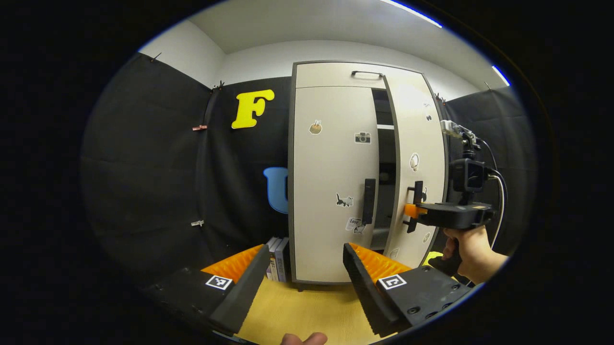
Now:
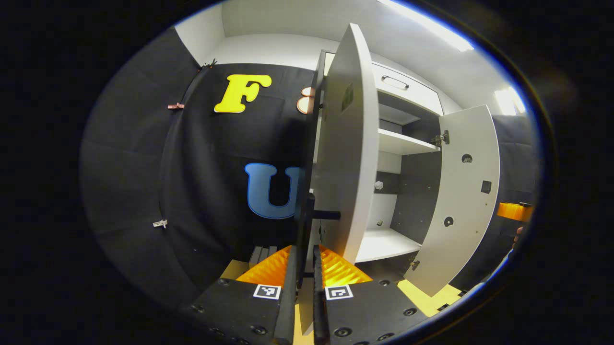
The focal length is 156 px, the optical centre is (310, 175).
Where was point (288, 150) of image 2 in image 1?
hidden
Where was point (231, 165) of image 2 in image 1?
[254, 170]
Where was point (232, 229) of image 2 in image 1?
[258, 224]
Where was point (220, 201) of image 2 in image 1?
[246, 201]
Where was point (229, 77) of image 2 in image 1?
[238, 97]
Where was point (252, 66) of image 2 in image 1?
[255, 82]
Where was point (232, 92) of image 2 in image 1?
[243, 109]
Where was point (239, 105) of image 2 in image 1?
[251, 120]
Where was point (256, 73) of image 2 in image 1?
[260, 89]
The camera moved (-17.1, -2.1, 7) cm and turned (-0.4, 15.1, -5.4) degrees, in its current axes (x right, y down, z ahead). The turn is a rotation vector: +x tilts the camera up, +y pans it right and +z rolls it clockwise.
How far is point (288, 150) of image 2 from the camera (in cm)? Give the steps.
In image 1: hidden, so can't triangulate
Depth by eye: about 74.6 cm
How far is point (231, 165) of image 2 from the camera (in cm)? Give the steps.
In image 1: (254, 170)
Lens distortion: too large to triangulate
Depth by eye: about 69.1 cm
